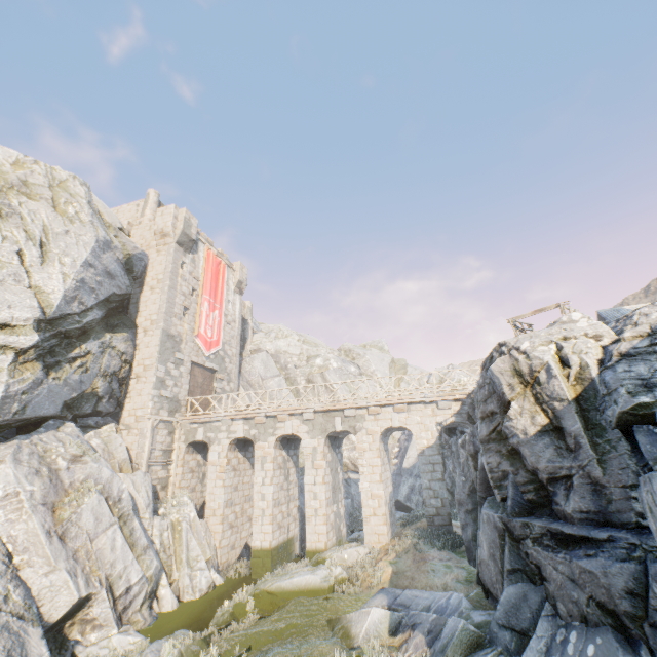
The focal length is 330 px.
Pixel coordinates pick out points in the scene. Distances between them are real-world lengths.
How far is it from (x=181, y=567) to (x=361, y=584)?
356 inches

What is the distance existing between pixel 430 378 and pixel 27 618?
37035 millimetres

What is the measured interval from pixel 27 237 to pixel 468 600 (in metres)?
21.6

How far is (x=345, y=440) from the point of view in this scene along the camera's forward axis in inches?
1261

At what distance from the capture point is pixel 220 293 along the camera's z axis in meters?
27.3

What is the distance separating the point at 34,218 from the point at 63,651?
661 inches

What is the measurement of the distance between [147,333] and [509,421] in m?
20.5

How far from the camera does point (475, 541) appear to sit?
1157 cm

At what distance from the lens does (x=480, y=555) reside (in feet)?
31.5

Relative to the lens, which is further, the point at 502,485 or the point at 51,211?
the point at 51,211

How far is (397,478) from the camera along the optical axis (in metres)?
28.2

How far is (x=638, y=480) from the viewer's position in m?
5.90

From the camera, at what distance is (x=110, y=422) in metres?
18.5

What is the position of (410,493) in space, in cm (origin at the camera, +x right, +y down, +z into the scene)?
(662, 1336, 2664)

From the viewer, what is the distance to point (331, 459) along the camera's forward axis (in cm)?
1880

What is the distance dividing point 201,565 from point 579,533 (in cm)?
1611

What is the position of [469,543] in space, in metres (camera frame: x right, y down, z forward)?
(5.16, 7.87, 12.02)

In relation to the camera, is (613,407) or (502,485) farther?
(502,485)

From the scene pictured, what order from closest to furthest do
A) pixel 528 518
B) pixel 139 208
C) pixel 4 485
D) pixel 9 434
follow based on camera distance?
pixel 528 518, pixel 4 485, pixel 9 434, pixel 139 208

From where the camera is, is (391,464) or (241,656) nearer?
(241,656)

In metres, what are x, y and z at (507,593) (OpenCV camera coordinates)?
(4.30, 6.37, 7.89)

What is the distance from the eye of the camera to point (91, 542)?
12.1 m

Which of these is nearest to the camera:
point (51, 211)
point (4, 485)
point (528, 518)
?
point (528, 518)
